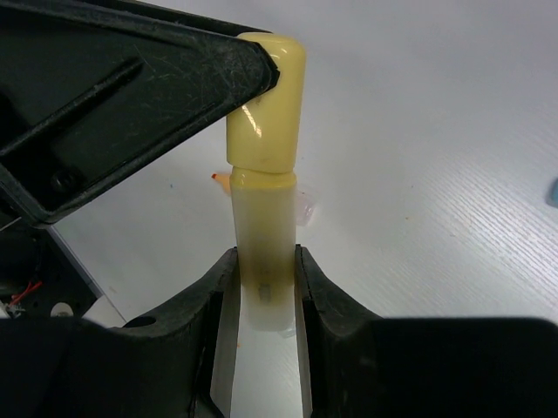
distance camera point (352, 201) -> about 29.6 cm
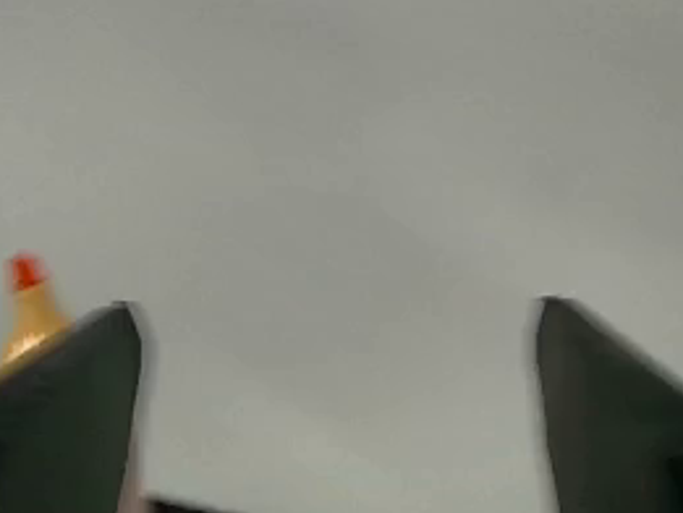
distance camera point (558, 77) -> about 37.4 cm
